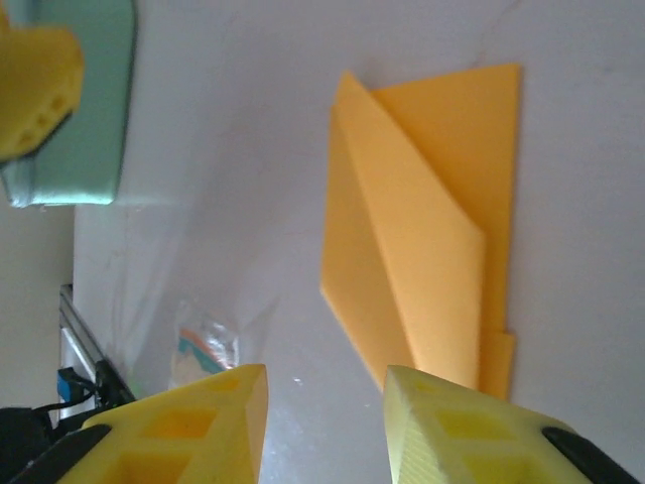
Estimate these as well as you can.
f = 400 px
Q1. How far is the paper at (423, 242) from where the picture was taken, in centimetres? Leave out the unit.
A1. 16.8

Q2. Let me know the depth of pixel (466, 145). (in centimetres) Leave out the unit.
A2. 15.6

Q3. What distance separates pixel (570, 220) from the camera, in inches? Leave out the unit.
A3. 5.2

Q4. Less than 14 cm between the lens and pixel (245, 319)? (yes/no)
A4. no

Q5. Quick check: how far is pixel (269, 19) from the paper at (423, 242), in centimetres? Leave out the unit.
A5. 16.8

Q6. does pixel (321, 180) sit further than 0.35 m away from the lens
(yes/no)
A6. no

